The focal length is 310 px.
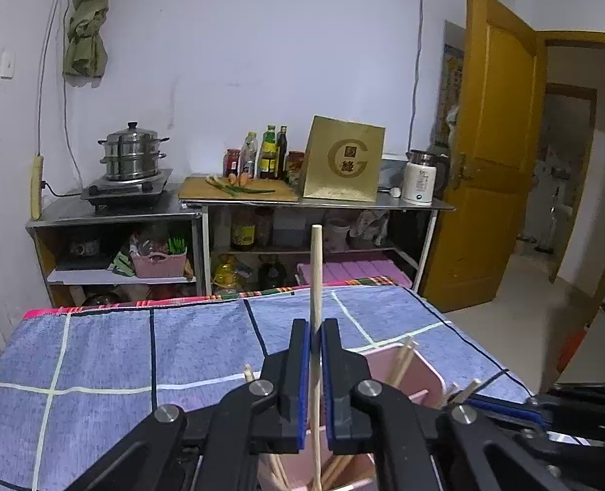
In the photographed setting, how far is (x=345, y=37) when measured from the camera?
1313mm

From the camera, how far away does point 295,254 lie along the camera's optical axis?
155.0 centimetres

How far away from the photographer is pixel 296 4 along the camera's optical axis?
1.184 meters

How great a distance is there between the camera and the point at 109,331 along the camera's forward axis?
38.8 cm

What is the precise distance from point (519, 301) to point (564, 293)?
0.774 m

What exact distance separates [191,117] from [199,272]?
2.458ft

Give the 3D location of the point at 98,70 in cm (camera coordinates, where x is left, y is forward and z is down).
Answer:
(98.1, 102.5, -83.1)

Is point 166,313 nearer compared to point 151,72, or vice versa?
point 166,313

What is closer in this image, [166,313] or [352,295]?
[166,313]

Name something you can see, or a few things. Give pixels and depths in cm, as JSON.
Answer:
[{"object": "gold box", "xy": [346, 166], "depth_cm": 112.6}, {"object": "steamer pot", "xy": [133, 154], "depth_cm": 101.0}, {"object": "open wooden door", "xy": [494, 141], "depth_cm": 135.3}]

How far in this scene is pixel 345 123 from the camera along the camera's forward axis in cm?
105.2

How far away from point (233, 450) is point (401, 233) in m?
1.695

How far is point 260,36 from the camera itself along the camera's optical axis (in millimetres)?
1225

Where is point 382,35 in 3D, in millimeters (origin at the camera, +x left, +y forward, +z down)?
(-425, 1340, -1158)

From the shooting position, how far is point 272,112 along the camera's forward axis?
1398mm

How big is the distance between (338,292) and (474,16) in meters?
1.541

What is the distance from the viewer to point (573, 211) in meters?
2.038

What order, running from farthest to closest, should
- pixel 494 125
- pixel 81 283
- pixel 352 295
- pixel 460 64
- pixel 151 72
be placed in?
pixel 460 64, pixel 494 125, pixel 151 72, pixel 81 283, pixel 352 295
